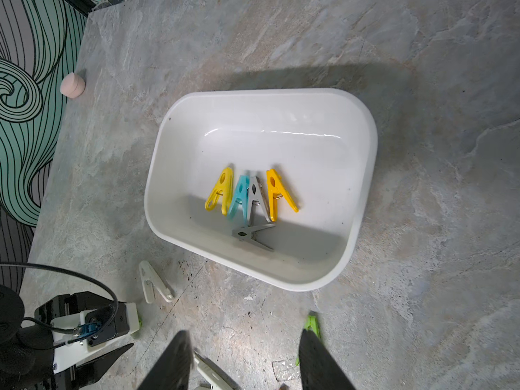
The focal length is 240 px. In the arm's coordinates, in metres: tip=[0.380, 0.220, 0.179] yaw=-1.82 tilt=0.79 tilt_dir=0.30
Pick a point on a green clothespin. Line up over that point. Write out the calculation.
Green clothespin: pixel (312, 319)
Where the gripper would land: (321, 291)
Error right in the picture ~ -0.008 m
Error up in the picture ~ -0.026 m
Picture right, in the arm's axes = (cos(yaw), sin(yaw)) = (cos(-1.82), sin(-1.82)) = (-0.247, -0.969)
Picture up, in the arm's axes = (-sin(yaw), cos(yaw)) = (0.969, -0.247)
Move = error right * picture right + error up * picture up = -0.008 * (-0.247, -0.969) + (-0.026) * (0.969, -0.247) = (-0.023, 0.014) m
New position = tip + move = (0.380, 0.220) + (-0.023, 0.014) = (0.357, 0.234) m
Distance to move = sqrt((-0.023)**2 + 0.014**2) = 0.027 m
Lined up before moving (within 0.02 m)? 0.027 >= 0.02, so no
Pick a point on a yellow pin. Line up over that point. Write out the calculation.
Yellow pin: pixel (223, 189)
Where the gripper would land: (321, 291)
Error right in the picture ~ -0.110 m
Error up in the picture ~ 0.112 m
Picture right, in the arm's axes = (cos(yaw), sin(yaw)) = (cos(-1.82), sin(-1.82)) = (-0.247, -0.969)
Picture up, in the arm's axes = (-sin(yaw), cos(yaw)) = (0.969, -0.247)
Move = error right * picture right + error up * picture up = -0.110 * (-0.247, -0.969) + 0.112 * (0.969, -0.247) = (0.136, 0.079) m
New position = tip + move = (0.380, 0.220) + (0.136, 0.079) = (0.516, 0.299) m
Distance to move = sqrt(0.136**2 + 0.079**2) = 0.157 m
Lined up before moving (within 0.02 m)? 0.157 >= 0.02, so no
